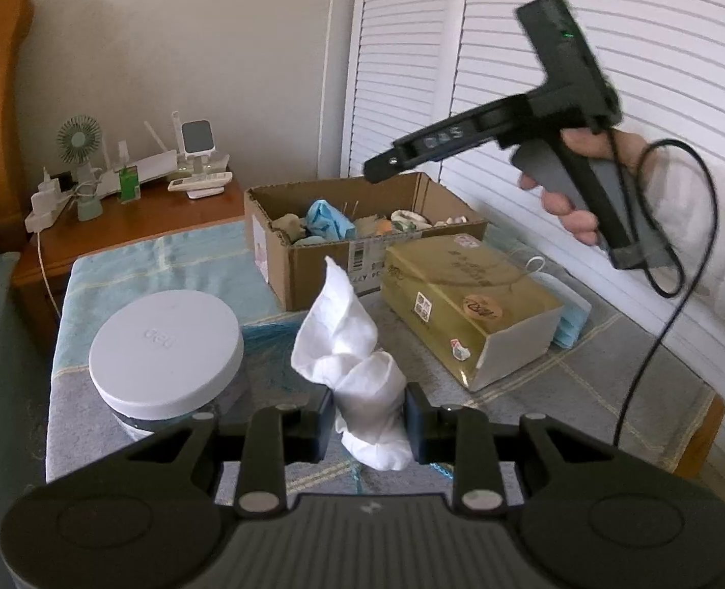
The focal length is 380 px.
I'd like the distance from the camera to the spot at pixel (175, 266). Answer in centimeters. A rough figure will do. 38 cm
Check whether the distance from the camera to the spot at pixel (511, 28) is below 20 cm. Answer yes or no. no
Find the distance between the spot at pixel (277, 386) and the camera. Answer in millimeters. 269 mm
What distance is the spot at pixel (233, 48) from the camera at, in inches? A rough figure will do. 30 in
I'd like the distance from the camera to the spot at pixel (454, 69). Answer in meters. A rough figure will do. 0.54 m
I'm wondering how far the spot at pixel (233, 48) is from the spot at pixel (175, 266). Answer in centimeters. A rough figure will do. 71 cm
